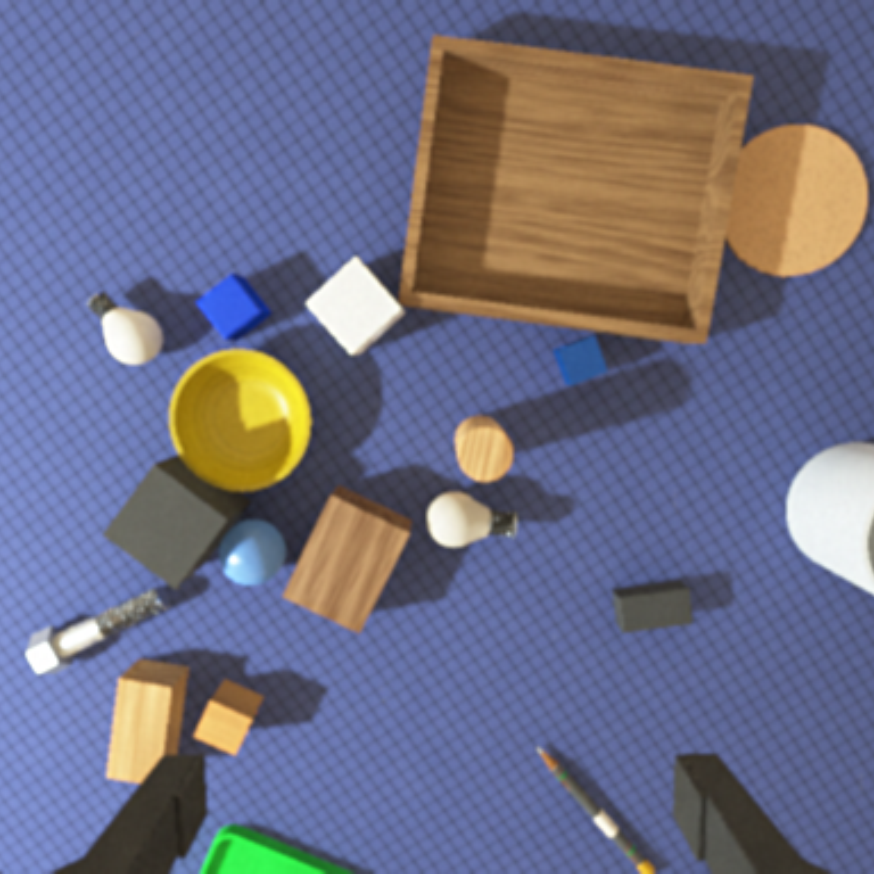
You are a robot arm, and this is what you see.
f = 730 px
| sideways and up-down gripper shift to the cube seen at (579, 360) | right by 8.4 centimetres, up by 9.4 centimetres |
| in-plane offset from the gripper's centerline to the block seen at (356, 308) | left by 4.6 centimetres, up by 12.3 centimetres |
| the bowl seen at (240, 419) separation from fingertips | 32.5 centimetres |
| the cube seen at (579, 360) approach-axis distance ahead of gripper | 27.5 centimetres |
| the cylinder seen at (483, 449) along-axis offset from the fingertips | 23.0 centimetres |
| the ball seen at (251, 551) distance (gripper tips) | 28.3 centimetres |
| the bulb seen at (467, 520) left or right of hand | right |
